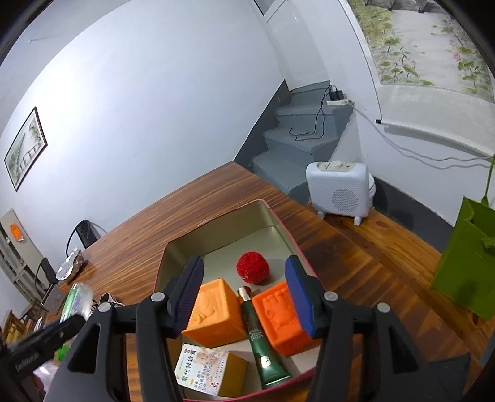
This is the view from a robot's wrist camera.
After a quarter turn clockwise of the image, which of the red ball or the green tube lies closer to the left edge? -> The green tube.
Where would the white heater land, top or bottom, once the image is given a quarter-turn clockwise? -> Bottom.
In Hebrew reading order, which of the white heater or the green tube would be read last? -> The green tube.
